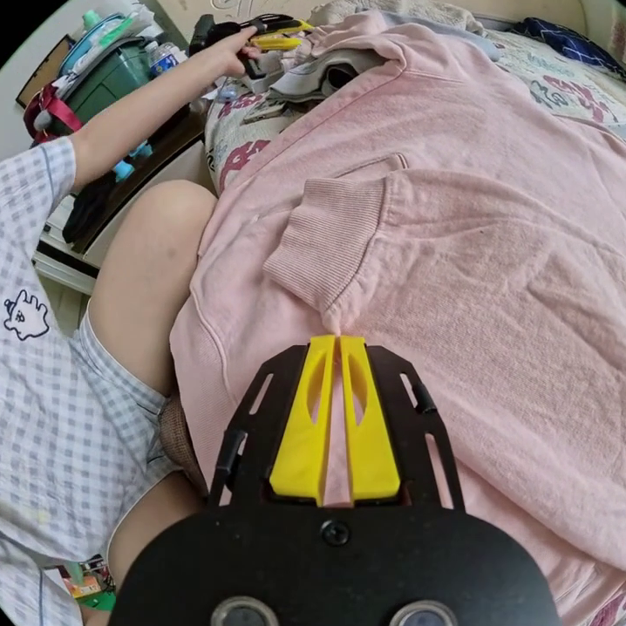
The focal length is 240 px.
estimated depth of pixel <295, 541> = 4 centimetres
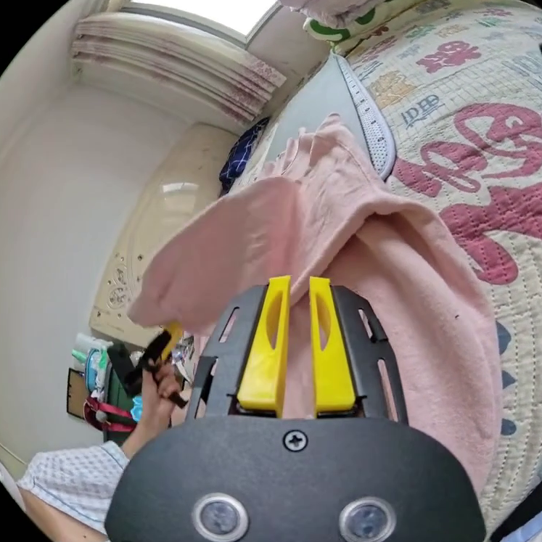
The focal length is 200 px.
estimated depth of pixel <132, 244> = 188 centimetres
